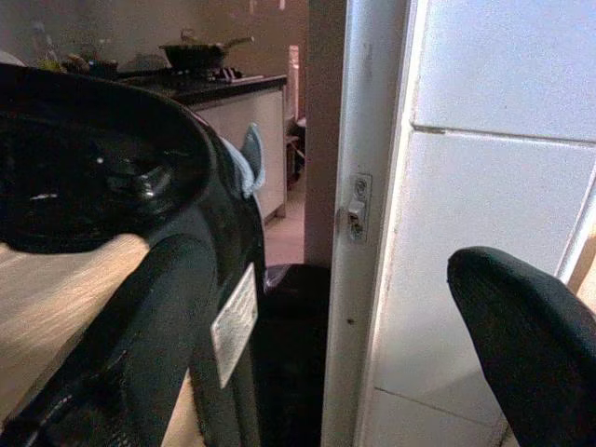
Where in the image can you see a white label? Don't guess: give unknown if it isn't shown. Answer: (234,321)
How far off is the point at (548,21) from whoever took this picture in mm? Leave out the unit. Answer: 225
